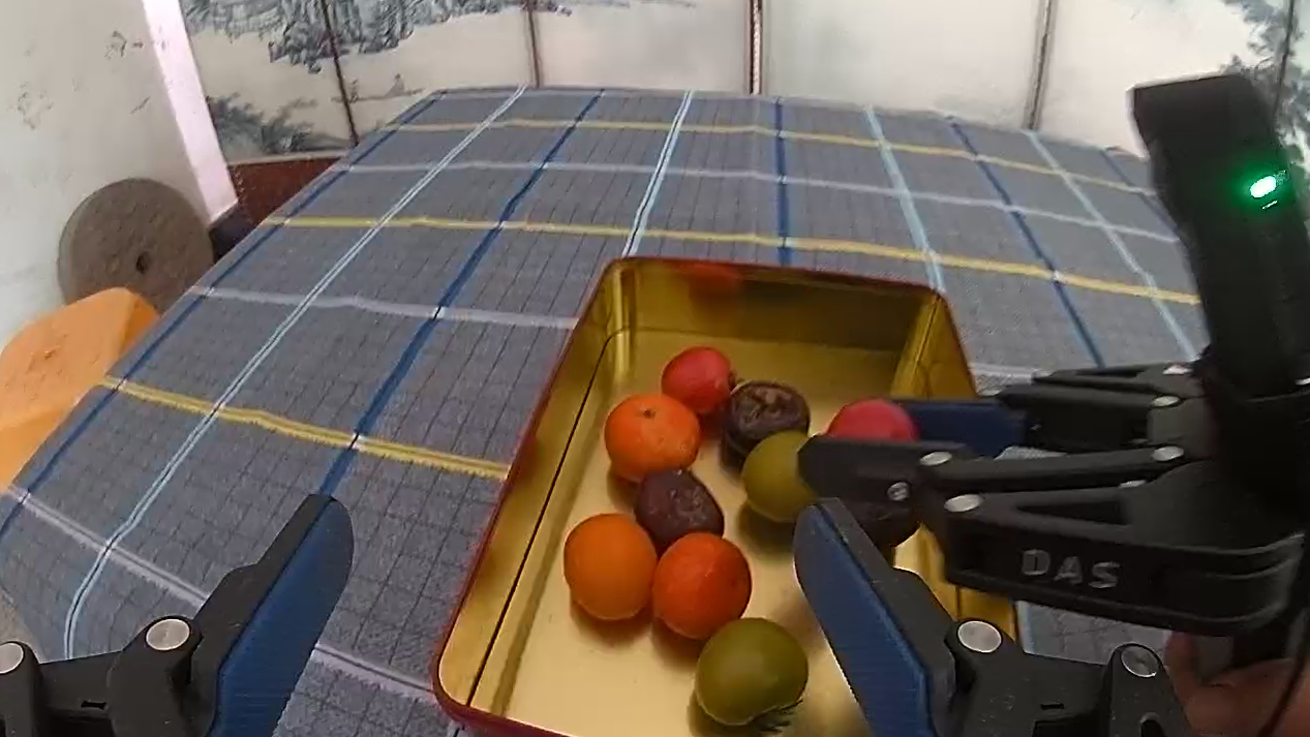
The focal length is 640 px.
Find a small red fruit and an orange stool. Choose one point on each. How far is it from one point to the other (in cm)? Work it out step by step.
Small red fruit: at (697, 376), depth ≈ 28.4 cm
Orange stool: at (48, 367), depth ≈ 65.4 cm
Gap across the image ≈ 77.6 cm
Depth gap = 65.4 − 28.4 = 37.0 cm
Total distance = √(gap across the image² + depth gap²) = √(77.6² + 37.0²) = 86.0 cm
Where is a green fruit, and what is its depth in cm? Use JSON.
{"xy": [754, 670], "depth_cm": 16.4}
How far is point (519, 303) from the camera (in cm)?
38.4
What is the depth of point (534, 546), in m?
0.244
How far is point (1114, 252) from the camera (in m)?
0.377
